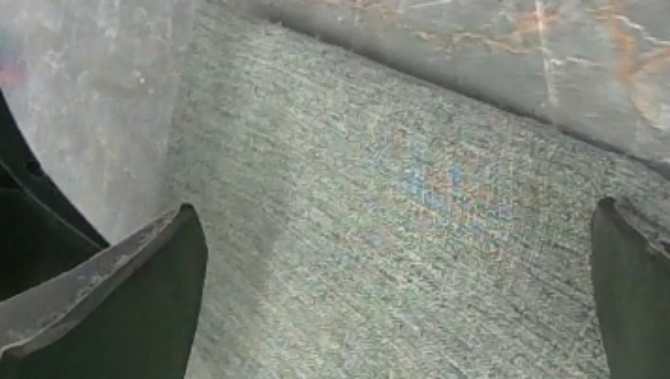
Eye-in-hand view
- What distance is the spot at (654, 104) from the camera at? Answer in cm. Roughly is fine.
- Its depth is about 15 cm.
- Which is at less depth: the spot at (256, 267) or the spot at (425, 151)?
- The spot at (425, 151) sits closer.
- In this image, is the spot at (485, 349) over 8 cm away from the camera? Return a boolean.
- True
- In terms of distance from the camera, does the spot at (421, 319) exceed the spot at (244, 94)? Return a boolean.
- False
